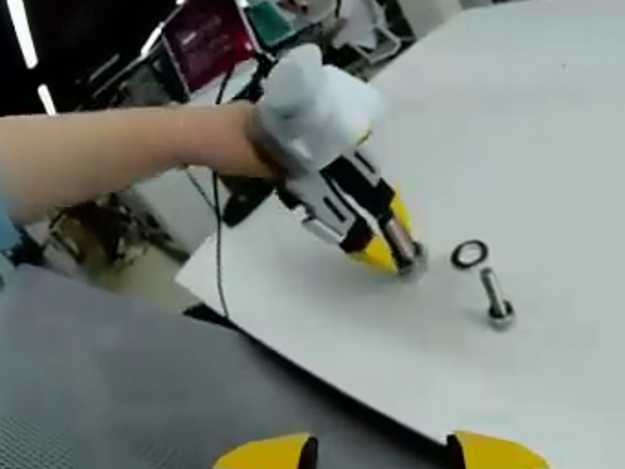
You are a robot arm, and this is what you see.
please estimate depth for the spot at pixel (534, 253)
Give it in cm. 29.7 centimetres.
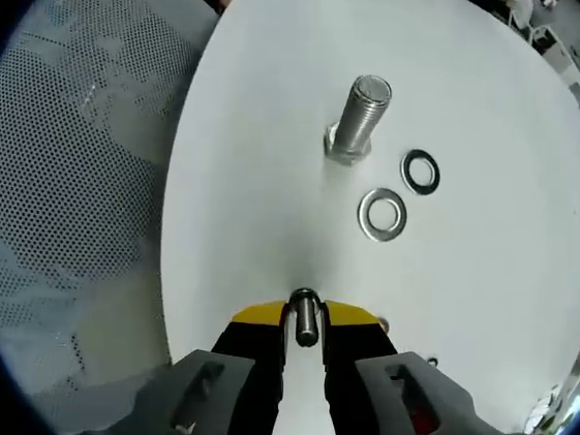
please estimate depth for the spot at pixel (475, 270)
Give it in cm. 13.6 centimetres.
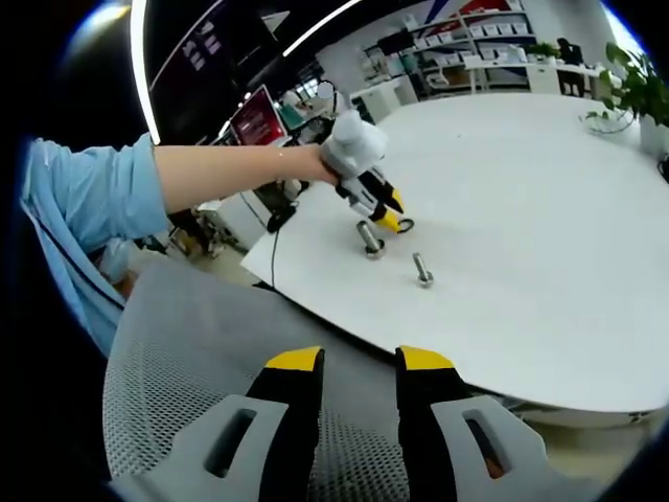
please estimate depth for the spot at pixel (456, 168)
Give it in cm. 43.3 centimetres.
